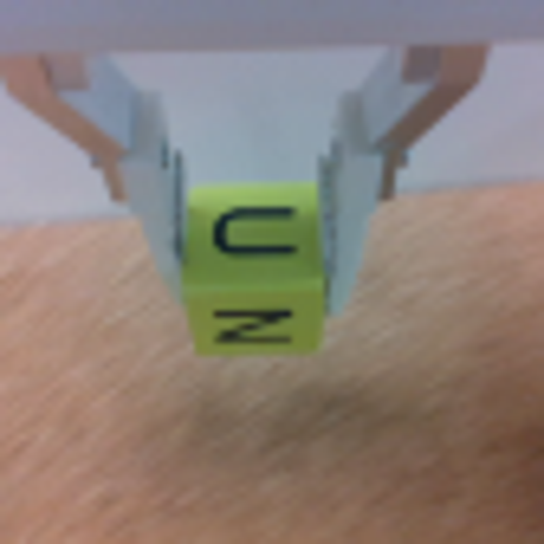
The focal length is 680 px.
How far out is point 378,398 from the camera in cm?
26.3

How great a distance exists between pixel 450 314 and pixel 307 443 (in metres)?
0.086

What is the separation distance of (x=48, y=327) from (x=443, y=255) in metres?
0.176

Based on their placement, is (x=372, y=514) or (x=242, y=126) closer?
(x=372, y=514)

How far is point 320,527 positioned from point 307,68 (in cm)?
20.4

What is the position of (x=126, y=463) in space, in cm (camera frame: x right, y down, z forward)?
(-5.4, 6.8, 24.4)

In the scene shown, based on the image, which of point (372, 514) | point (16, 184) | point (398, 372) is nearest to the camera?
point (372, 514)

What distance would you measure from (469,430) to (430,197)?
12.8cm

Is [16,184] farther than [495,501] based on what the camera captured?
Yes

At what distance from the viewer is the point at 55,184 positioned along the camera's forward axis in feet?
1.030

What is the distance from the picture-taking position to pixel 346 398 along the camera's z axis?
263 mm

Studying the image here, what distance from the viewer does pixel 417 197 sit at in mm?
338

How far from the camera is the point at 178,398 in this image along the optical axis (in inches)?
10.32

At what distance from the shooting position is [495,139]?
335mm

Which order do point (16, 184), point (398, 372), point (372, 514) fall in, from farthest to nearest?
point (16, 184)
point (398, 372)
point (372, 514)

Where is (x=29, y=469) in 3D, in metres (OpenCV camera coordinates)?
(-0.088, 0.069, 0.242)

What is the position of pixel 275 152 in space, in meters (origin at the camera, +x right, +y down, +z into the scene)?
(-0.002, -0.060, 0.338)

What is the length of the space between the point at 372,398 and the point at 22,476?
5.09 inches

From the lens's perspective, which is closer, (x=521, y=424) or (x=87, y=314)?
(x=521, y=424)

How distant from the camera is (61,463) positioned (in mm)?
244

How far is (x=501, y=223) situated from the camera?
1.074 ft

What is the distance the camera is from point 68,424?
25.4 cm

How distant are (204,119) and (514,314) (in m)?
0.168
